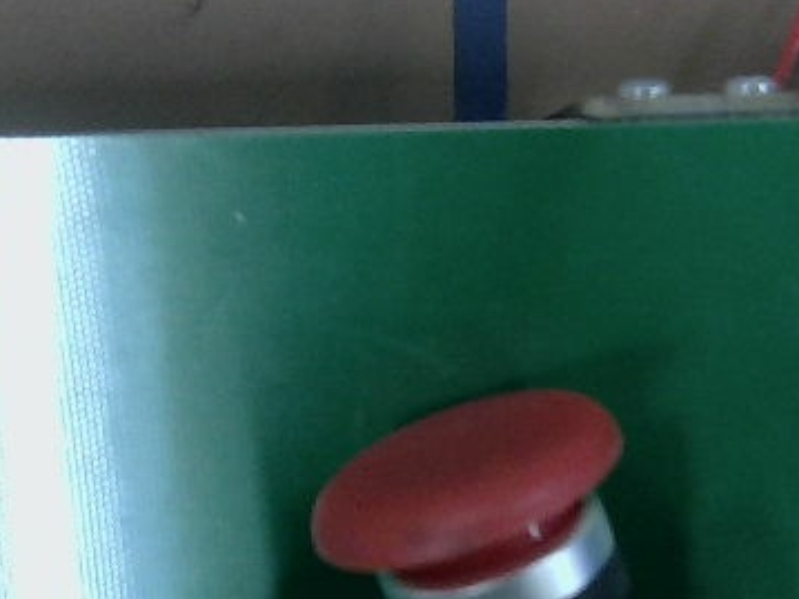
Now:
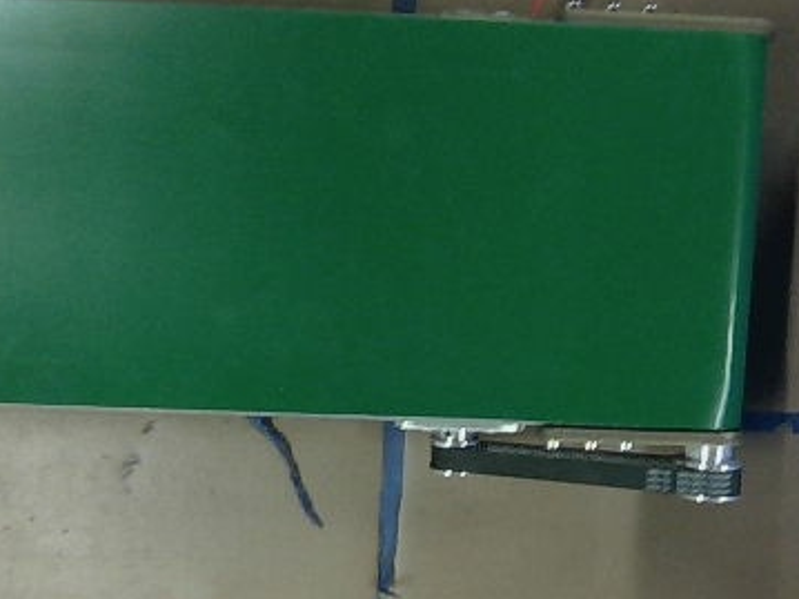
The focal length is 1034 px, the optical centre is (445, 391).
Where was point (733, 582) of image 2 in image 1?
out of view
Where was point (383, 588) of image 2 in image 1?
out of view
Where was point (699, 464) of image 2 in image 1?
out of view
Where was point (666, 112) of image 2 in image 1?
out of view
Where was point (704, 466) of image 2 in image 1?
out of view
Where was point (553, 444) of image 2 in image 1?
out of view
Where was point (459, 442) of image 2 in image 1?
out of view
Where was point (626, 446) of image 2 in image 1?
out of view
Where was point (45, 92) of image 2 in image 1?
out of view
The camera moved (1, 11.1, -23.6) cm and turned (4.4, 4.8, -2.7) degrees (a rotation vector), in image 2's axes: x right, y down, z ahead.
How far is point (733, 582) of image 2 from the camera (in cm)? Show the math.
Match in image 1: out of view, so can't triangulate
Depth ~ 48.1 cm
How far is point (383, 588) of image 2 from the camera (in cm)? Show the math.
Match in image 1: out of view, so can't triangulate
Depth ~ 47.5 cm
